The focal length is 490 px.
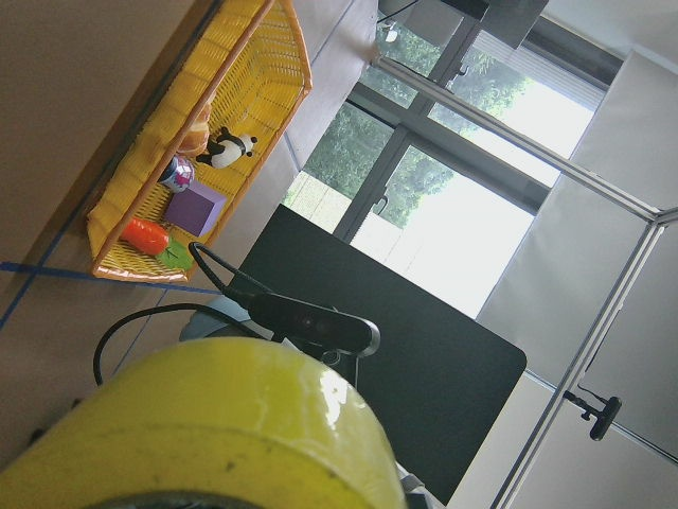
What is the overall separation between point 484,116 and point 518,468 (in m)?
0.949

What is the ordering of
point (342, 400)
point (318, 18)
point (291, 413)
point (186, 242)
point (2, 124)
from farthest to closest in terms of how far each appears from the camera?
point (318, 18), point (186, 242), point (2, 124), point (342, 400), point (291, 413)

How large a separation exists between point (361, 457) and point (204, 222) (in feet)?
2.179

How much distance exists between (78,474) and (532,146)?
143.7cm

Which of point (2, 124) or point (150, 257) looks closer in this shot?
point (2, 124)

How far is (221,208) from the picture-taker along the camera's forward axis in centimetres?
79.8

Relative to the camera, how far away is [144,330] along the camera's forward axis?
96.3cm

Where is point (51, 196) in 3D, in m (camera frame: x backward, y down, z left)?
(-0.514, -0.063, 0.301)

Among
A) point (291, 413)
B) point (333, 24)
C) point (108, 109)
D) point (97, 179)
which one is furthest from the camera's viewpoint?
point (333, 24)

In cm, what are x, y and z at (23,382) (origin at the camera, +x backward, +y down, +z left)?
(-66.4, 16.9, 42.7)

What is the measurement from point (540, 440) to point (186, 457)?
1.370 metres

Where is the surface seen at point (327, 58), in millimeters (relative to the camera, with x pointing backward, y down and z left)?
(-1087, -438, 26)

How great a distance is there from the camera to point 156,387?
0.116 m

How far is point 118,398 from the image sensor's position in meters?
0.124

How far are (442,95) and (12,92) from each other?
1167mm

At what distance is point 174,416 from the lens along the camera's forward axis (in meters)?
0.109

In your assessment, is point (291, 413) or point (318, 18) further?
point (318, 18)

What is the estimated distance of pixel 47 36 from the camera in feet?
1.322

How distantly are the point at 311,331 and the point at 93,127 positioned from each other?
31.6 cm

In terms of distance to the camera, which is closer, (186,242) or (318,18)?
(186,242)

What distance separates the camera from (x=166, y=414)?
11.0cm

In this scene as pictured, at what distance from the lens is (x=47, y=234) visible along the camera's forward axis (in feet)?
1.783

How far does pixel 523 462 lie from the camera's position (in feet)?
4.185
